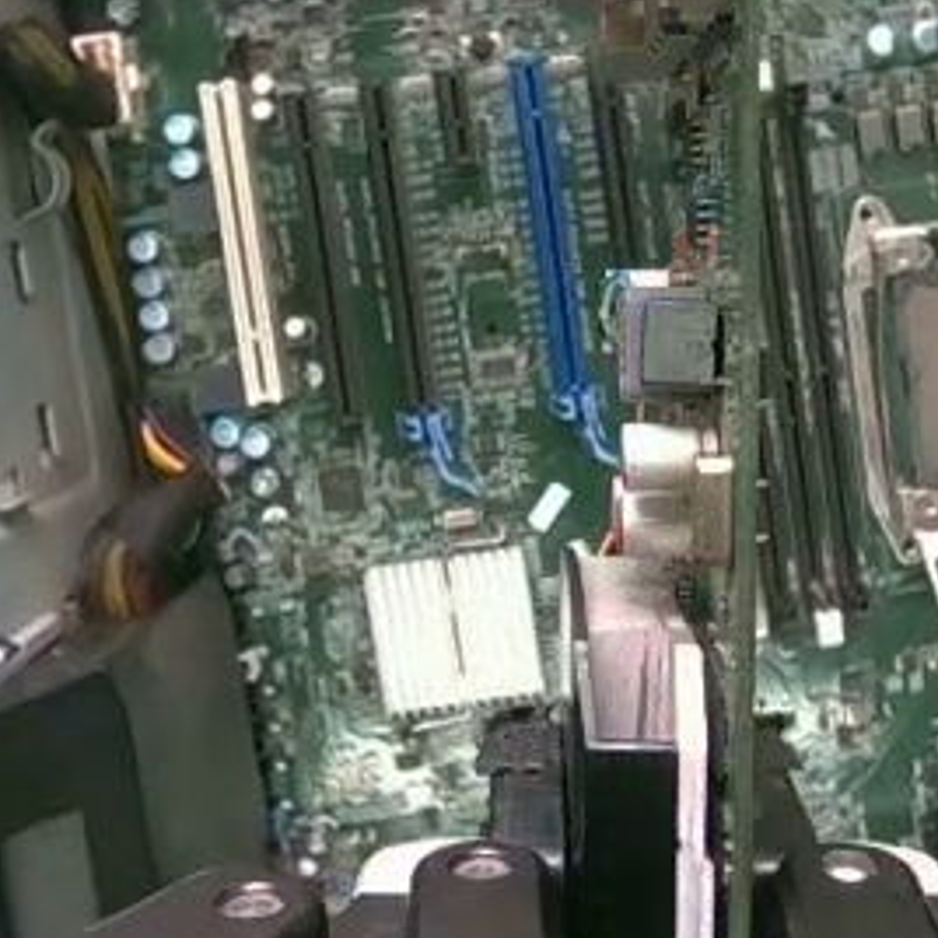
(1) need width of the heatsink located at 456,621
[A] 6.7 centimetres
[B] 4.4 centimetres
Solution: [B]
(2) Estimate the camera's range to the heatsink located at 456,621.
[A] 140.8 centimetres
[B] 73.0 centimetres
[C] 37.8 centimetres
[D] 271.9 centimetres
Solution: [C]
